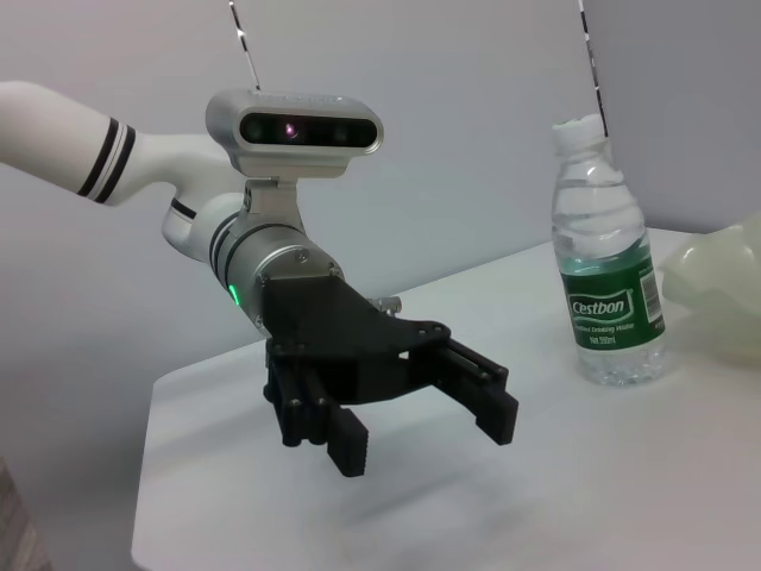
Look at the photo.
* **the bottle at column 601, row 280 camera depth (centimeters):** 46.4
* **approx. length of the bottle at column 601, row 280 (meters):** 0.177
